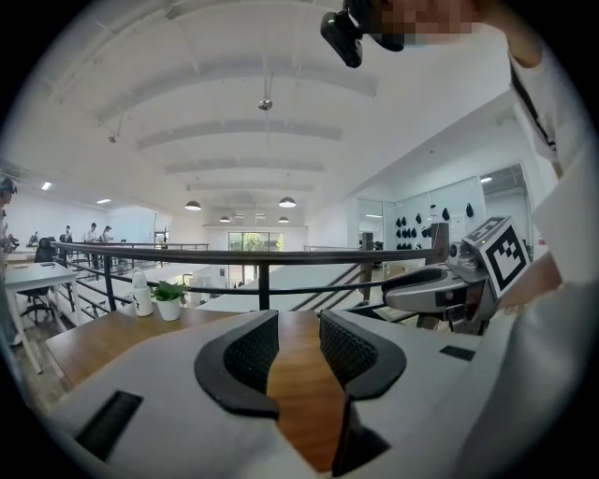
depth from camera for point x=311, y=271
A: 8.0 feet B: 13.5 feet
A
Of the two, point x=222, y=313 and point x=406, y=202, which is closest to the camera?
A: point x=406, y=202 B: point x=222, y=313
B
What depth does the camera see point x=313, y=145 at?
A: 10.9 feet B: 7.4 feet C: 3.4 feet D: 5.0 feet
A
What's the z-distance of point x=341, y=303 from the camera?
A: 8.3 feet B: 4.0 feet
A
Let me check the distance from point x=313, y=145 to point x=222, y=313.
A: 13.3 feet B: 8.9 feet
A
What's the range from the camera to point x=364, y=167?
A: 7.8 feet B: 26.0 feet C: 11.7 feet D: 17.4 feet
A
